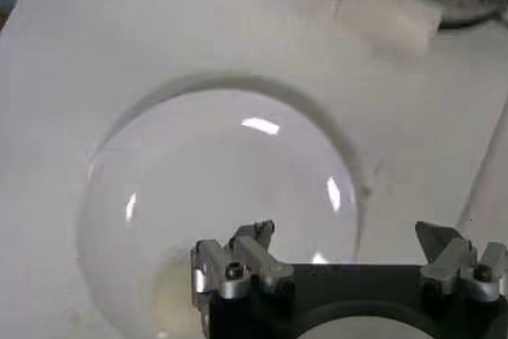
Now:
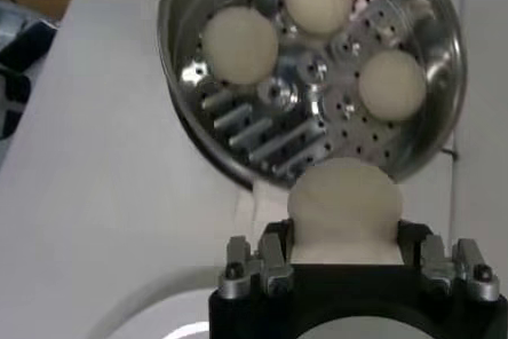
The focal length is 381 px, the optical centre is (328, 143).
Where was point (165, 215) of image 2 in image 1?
[224, 13]
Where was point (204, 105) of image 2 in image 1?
out of view
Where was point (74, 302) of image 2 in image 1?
[124, 71]
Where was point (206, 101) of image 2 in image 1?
out of view
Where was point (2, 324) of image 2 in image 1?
[56, 70]
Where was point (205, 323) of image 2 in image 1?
[244, 128]
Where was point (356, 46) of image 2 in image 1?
out of view
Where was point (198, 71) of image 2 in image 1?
out of view
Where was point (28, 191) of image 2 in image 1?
out of view
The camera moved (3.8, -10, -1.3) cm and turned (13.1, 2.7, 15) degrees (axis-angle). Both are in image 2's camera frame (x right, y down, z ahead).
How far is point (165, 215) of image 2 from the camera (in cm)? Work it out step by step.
Same point in image 1: (224, 13)
Lens distortion: small
With the camera's turn undone = (224, 13) rotated by (-13.1, -2.7, -15) degrees = (191, 135)
Parallax in y = 135 - 215 = -80 px
Pixels from centre = 135 - 143 = -8 px
Depth = (focal length * move down - pixels from centre * move ahead) / parallax = (381 * (-10) - (-8) * (-1.3)) / (-80) = (-3810 - 10.4) / (-80) = -3820.4 / (-80) = 47.8 cm
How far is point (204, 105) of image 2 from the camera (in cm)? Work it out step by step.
Same point in image 1: out of view, so can't triangulate
Depth by eye: about 37.1 cm
